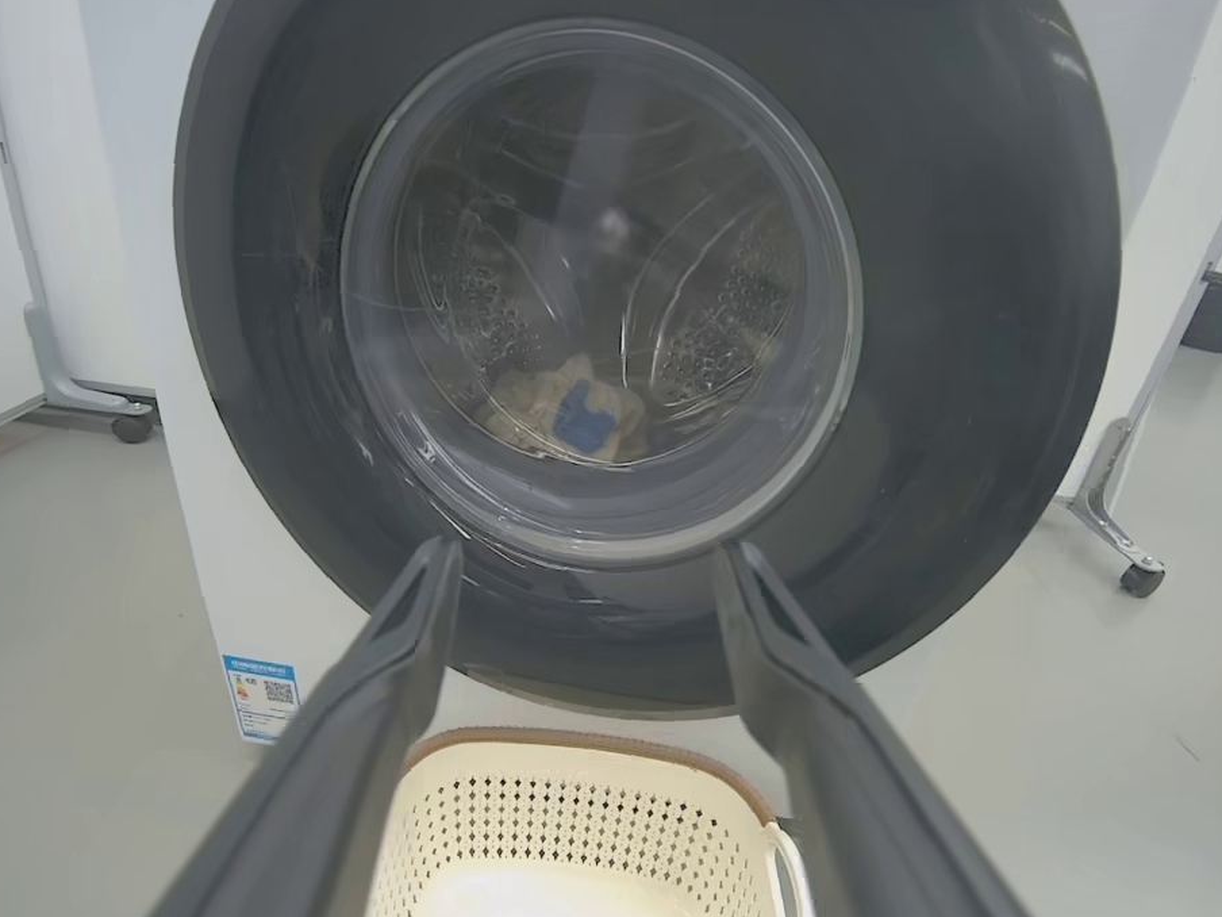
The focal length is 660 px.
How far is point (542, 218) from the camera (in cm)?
42.5
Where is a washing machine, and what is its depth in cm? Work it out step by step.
Position in the image: (765, 208)
Edges: (160, 394), (1095, 394)
Size in the image = 1095 - 160 = 935 px
True size: about 54.6 cm
Distance from the camera = focal length * true size / size in the image = 660 * 54.6 / 935 = 38.5 cm
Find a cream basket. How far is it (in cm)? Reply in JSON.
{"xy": [584, 847], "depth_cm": 56.1}
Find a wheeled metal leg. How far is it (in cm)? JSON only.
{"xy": [1144, 576], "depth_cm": 102.6}
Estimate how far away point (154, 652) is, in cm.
76.6
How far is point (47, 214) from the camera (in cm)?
115.8
